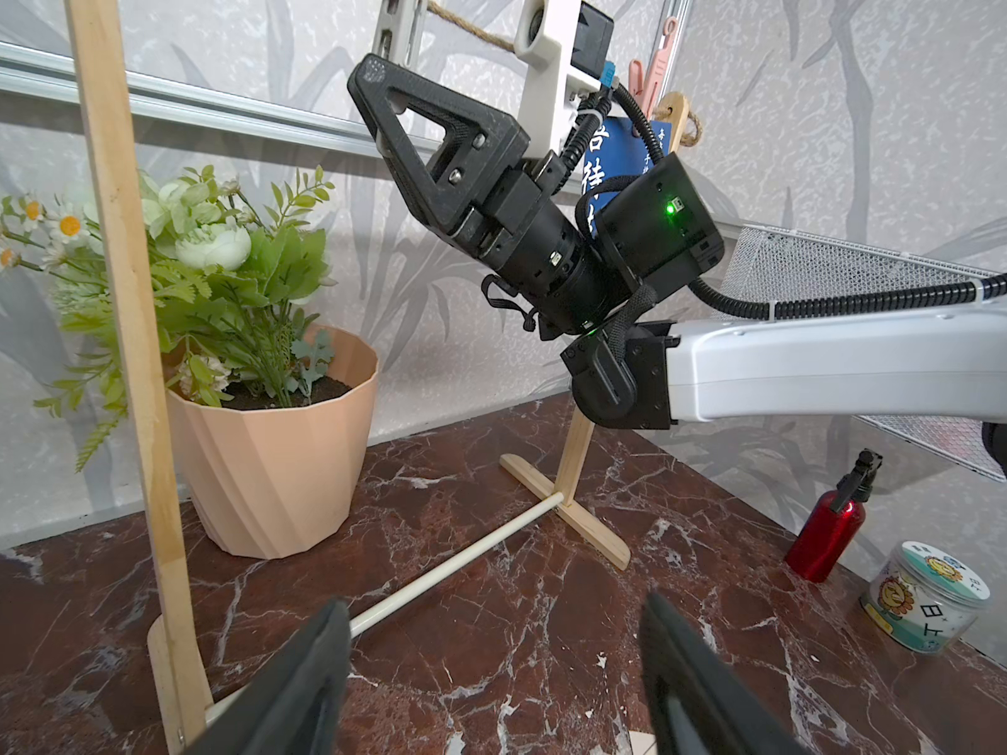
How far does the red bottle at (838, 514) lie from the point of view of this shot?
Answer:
52.2 centimetres
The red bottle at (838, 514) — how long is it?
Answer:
18.4 centimetres
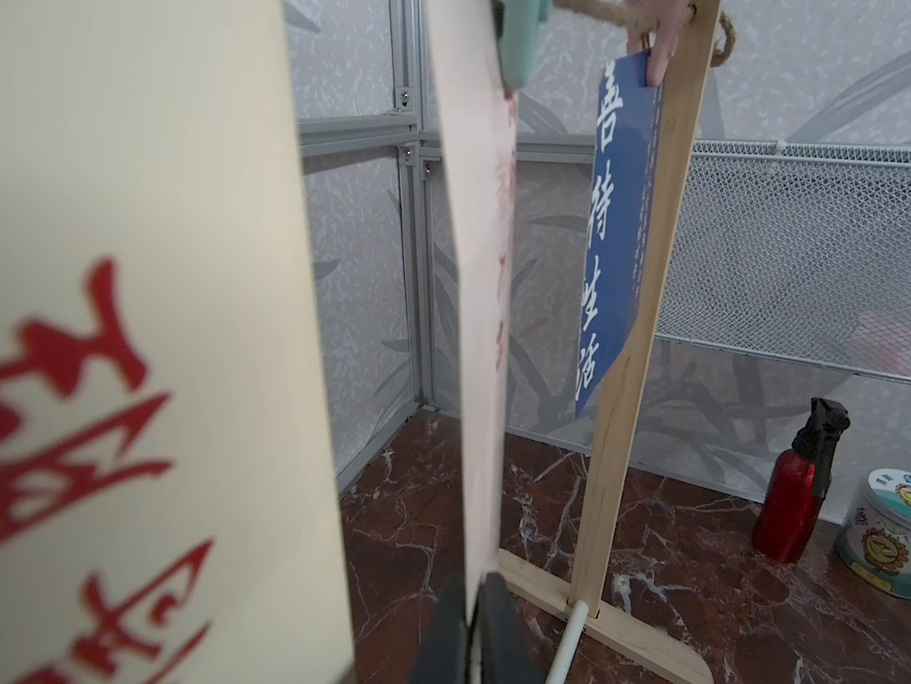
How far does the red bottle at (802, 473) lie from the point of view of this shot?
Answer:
46.1 centimetres
